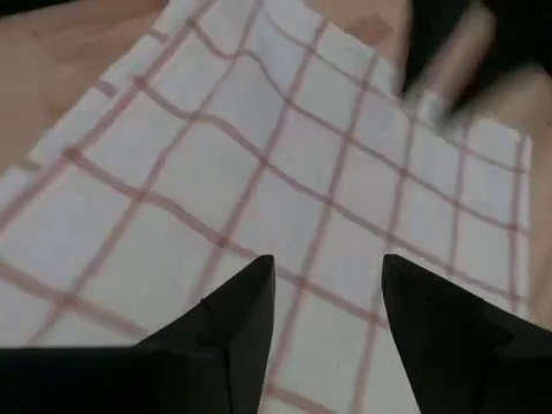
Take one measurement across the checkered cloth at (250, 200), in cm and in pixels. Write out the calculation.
Physical span ≈ 39.2 cm
Edges: (29, 157), (527, 254)
Span in pixels = √((527 − 29)² + (254 − 157)²) = 507 px
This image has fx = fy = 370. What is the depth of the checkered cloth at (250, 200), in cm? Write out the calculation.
Distance from the camera = focal length × physical span ÷ span in pixels = 370 × 39.2 ÷ 507 = 28.6 cm
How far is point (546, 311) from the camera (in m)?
0.323
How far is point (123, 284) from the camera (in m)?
0.201
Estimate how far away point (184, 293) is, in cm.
21.2
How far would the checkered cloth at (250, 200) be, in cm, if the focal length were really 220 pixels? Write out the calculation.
Distance from the camera = focal length × physical span ÷ span in pixels = 220 × 39.2 ÷ 507 = 17.0 cm
